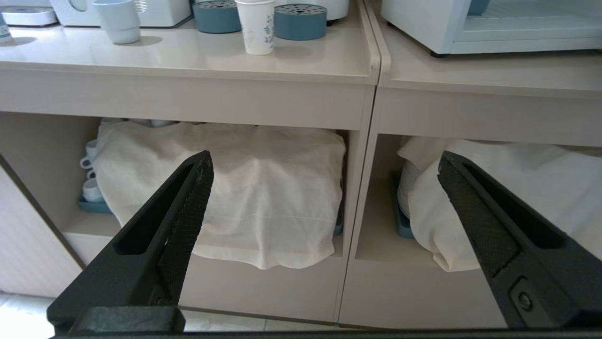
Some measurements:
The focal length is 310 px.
Give the depth of pixel column 96, row 212 relative to the camera. (in cm) I'd estimate 91.3 cm.
How far off is pixel column 225, row 16 from whoever took this picture, in cm? The depth is 67.6 cm.
Depth estimate for pixel column 41, row 256, please. (in cm) I'd estimate 93.0 cm.
what is distance of pixel column 473, row 111 to the camera
(in cm) Maybe 50.8 cm.
How far away does pixel column 300, row 147 sit from the point where this was shot, in cm? About 82.4 cm from the camera.
Could you estimate how far pixel column 218, row 233 is from the camera, in cm? It's roughly 83.3 cm from the lens.
